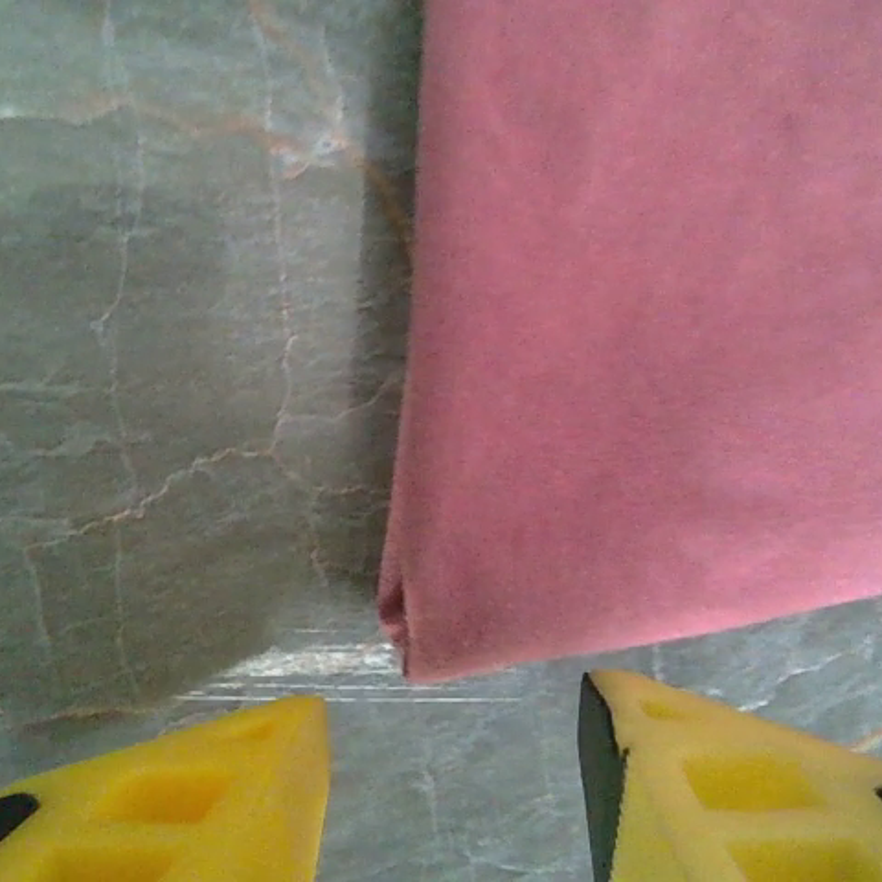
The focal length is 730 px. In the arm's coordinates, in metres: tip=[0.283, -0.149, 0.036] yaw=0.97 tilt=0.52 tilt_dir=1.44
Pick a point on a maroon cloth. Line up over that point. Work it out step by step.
Maroon cloth: at (723, 381)
Where the gripper would land: (400, 650)
Offset right in the picture ≈ 0.060 m
Offset up in the picture ≈ 0.036 m
Picture right, in the arm's axes = (cos(yaw), sin(yaw)) = (cos(0.97), sin(0.97)) = (0.565, 0.825)
Picture up, in the arm's axes = (-sin(yaw), cos(yaw)) = (-0.825, 0.565)
Move = offset right · picture right + offset up · picture up = 0.060 · (0.565, 0.825) + 0.036 · (-0.825, 0.565) = (0.004, 0.070) m
Target = tip + move = (0.283, -0.149) + (0.004, 0.070) = (0.287, -0.079) m
Length of the move = √(0.004² + 0.070²) = 0.070 m
Lined up before the move (within 0.02 m)? 0.070 ≥ 0.02, so no
